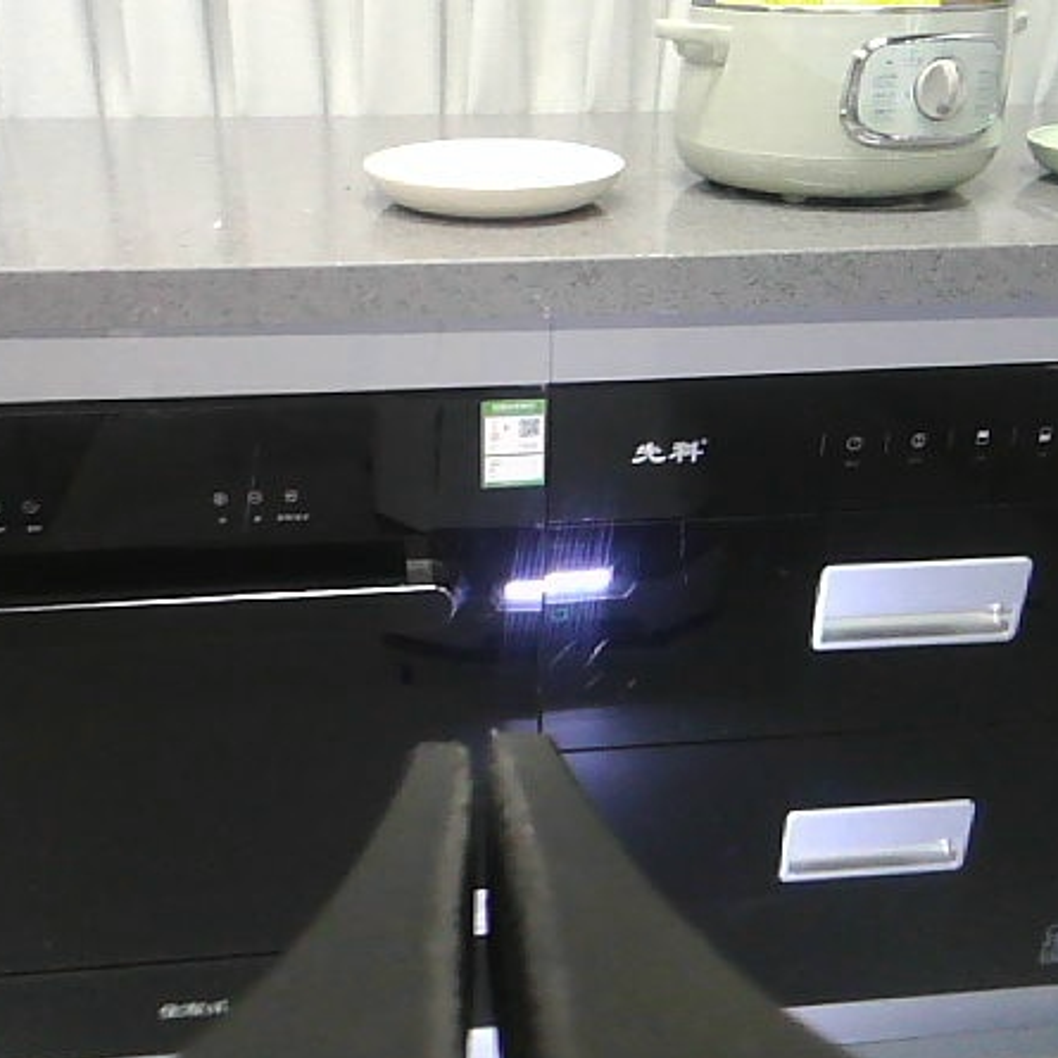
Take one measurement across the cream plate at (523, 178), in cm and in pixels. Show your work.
True size ≈ 17.5 cm
Edge pixels: (372, 178), (616, 178)
Size in the image = 616 - 372 = 244 px
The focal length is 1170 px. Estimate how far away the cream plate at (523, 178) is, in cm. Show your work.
Distance from the camera = focal length · true size / size in the image = 1170 · 17.5 / 244 = 83.9 cm
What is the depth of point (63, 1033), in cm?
101.9
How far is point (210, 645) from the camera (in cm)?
85.3
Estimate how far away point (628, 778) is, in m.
0.95
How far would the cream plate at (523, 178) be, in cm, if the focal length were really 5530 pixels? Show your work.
Distance from the camera = focal length · true size / size in the image = 5530 · 17.5 / 244 = 396.6 cm
